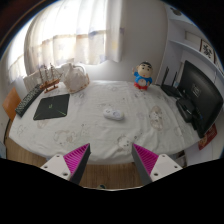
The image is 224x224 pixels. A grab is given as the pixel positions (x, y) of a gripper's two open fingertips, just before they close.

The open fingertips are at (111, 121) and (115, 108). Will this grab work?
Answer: Yes

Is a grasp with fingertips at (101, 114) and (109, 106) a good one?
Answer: No

